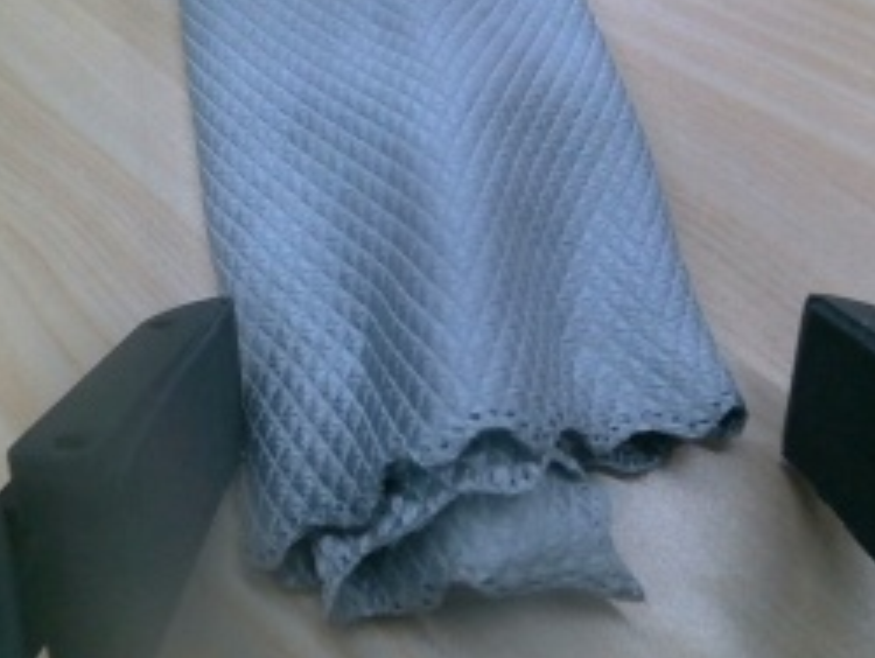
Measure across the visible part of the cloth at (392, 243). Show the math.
Actual span ≈ 6.6 cm
Opposite edges: (219, 266), (663, 207)
Span in pixels = √((663 - 219)² + (266 - 207)²) = 448 px
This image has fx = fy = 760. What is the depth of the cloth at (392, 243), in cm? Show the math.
Depth = focal length · actual span / span in pixels = 760 · 6.6 / 448 = 11.2 cm
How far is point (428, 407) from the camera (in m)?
0.091
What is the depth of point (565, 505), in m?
0.093
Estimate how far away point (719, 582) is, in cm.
9.6
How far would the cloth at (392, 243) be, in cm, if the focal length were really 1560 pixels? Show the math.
Depth = focal length · actual span / span in pixels = 1560 · 6.6 / 448 = 23.0 cm
